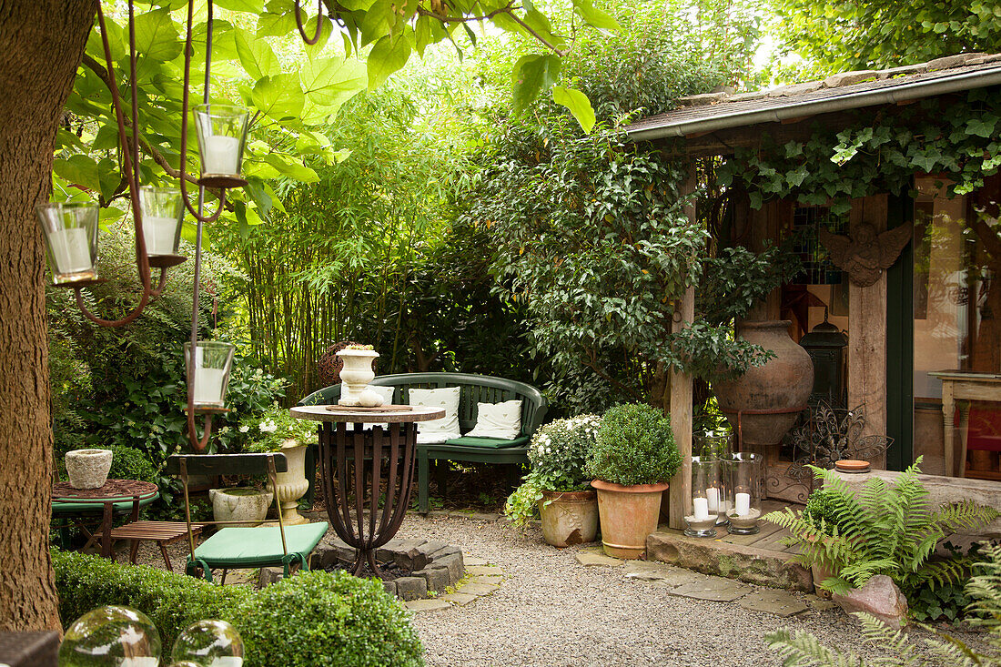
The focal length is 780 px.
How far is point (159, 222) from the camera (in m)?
1.496
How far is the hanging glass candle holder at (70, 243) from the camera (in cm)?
138.7
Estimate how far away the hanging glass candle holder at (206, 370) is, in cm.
141.2
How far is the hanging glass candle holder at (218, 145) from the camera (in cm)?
141.5
